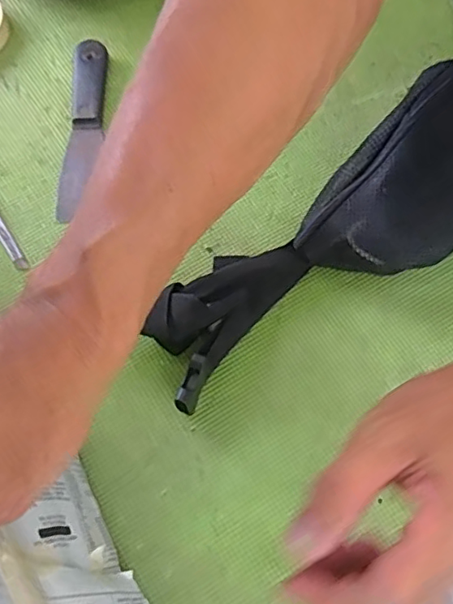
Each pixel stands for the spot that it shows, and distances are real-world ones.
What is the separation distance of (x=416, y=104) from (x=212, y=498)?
1.148 feet

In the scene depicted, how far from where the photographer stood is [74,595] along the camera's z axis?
1.033 ft

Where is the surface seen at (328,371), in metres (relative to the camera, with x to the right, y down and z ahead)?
(0.086, 0.059, 0.466)

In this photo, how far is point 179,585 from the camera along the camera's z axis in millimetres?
404

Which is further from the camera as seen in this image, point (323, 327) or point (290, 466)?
point (323, 327)

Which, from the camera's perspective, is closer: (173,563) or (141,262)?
(141,262)

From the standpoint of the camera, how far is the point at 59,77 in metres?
0.621

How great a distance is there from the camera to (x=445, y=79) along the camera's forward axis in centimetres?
47.6

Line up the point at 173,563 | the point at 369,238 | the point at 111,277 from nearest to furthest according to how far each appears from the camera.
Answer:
1. the point at 111,277
2. the point at 173,563
3. the point at 369,238

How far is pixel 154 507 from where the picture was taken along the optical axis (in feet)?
1.411

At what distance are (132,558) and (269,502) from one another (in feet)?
0.357

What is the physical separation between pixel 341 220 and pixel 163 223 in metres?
0.244

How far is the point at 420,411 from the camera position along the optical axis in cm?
24.3

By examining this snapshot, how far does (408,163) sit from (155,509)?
0.336 meters

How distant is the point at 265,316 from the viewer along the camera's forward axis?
1.617 ft

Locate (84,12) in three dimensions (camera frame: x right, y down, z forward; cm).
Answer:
(-14.8, -30.3, 65.6)

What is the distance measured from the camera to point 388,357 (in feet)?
1.539

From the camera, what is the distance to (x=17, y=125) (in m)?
0.600

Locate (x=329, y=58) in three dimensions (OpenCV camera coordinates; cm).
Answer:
(4.6, -10.4, 25.6)

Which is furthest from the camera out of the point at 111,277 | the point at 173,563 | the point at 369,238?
the point at 369,238

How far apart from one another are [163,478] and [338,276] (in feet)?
0.748

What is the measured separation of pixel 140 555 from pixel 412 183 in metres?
0.356
